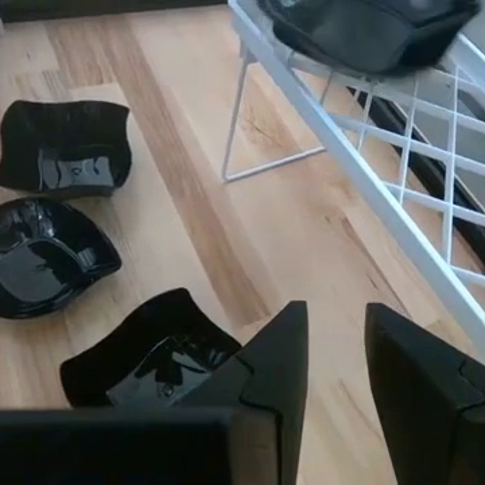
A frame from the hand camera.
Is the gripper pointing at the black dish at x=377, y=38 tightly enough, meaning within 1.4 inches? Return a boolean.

false

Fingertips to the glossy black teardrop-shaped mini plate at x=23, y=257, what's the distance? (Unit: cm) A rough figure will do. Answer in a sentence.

The glossy black teardrop-shaped mini plate at x=23, y=257 lies roughly 25 centimetres from the fingertips.

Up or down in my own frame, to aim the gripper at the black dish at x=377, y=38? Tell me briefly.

Go up.

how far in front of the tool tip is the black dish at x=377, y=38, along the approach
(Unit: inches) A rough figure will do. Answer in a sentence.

Only counting the approach direction, the black dish at x=377, y=38 is forward of the fingertip plane by 6 inches.

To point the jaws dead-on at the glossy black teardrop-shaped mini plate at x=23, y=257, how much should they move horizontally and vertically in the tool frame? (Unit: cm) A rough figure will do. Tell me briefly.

Move 18 centimetres to the left and 5 centimetres down.

